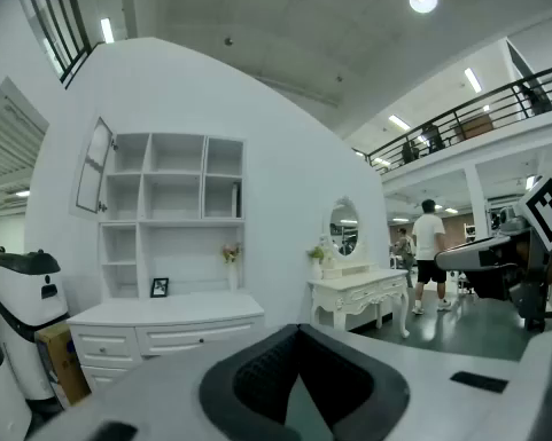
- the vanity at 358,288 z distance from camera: 1.20 metres
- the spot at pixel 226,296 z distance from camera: 1.11 metres
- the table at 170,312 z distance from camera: 0.77 metres
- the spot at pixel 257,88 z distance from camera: 1.77 metres
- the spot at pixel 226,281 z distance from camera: 1.32 metres
